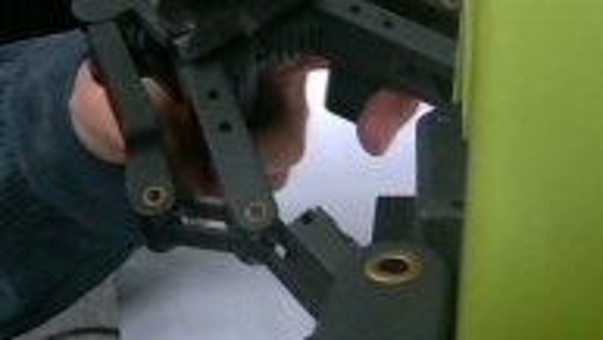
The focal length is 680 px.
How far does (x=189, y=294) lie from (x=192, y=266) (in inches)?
0.74

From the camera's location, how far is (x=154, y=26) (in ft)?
0.602

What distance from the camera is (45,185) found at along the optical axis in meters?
0.263

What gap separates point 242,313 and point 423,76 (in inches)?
7.63

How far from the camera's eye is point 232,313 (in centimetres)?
34.7

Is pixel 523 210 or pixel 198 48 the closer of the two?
pixel 523 210

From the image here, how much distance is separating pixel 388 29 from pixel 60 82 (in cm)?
12.2

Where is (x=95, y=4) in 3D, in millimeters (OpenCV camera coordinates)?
(-53, -43, 184)

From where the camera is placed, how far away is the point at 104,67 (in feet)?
0.587

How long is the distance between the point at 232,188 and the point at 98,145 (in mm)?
96

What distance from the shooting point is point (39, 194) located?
0.887ft

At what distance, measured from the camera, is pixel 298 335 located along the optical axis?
324 mm

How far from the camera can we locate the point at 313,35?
0.196m

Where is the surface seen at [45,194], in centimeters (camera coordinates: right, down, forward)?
(-9.2, 0.8, 26.7)

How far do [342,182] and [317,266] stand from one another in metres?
0.235

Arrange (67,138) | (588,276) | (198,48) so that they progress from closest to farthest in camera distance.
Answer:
1. (588,276)
2. (198,48)
3. (67,138)

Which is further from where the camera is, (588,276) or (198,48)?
(198,48)

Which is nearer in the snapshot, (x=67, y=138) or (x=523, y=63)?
(x=523, y=63)

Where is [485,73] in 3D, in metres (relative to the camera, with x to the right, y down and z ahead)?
(0.015, -0.008, 0.053)

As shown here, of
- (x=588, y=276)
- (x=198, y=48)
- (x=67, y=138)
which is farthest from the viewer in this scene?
(x=67, y=138)

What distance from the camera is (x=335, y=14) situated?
0.623ft

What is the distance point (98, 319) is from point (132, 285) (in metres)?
1.022

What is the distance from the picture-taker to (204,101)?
0.175 meters
